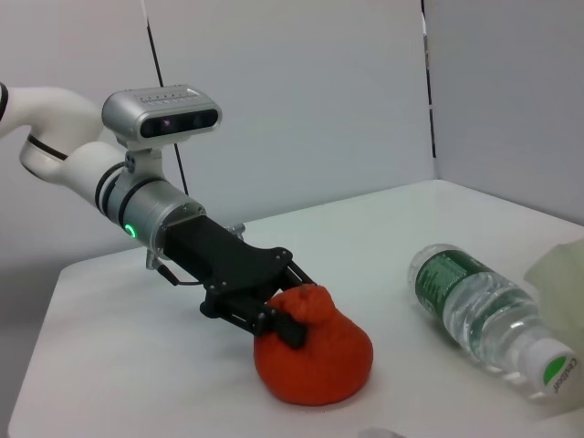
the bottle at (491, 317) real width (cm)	5.9
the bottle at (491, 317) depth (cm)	38.2
